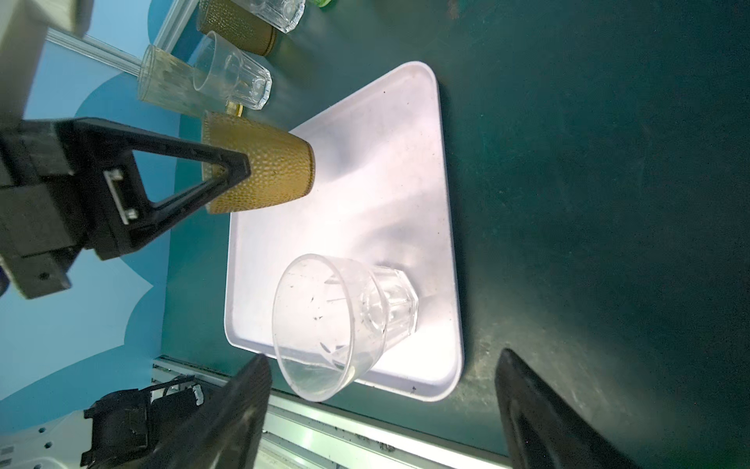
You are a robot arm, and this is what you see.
From the camera's view, which side of the gripper, right or left, is opposite the side the short brown dimpled tumbler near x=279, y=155 is on? right
Would a small rightward shift of the gripper, as seen by the wrist camera, take it toward or away from the short brown dimpled tumbler? away from
